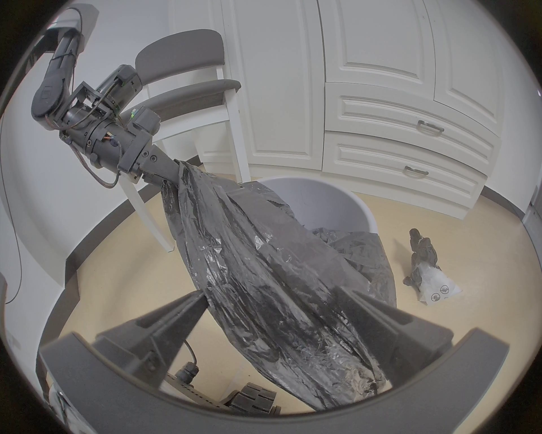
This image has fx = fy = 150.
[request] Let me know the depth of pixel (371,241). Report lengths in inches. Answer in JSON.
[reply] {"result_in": 5.3}
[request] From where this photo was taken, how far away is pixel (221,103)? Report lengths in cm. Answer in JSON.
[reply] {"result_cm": 28.3}
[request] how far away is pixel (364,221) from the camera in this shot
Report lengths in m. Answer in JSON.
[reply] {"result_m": 0.175}
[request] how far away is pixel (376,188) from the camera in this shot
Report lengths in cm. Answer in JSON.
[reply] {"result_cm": 56.4}
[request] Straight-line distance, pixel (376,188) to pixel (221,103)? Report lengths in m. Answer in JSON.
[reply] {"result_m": 0.665}
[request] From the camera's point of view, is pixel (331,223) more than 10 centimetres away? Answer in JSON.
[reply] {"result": true}
